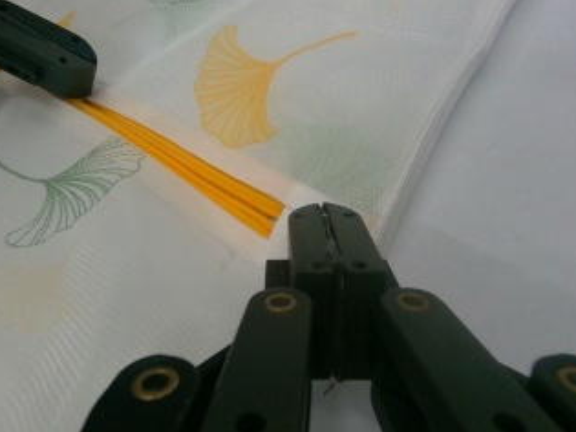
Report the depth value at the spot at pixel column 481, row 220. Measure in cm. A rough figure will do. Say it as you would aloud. Ten centimetres.
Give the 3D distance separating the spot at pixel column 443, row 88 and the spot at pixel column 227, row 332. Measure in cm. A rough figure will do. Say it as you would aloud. Nine centimetres.
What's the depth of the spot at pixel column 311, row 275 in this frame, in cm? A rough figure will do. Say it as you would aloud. Seven centimetres.
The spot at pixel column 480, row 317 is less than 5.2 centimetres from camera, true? No.
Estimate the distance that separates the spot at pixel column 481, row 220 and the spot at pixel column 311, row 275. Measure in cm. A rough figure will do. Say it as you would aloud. Six centimetres.
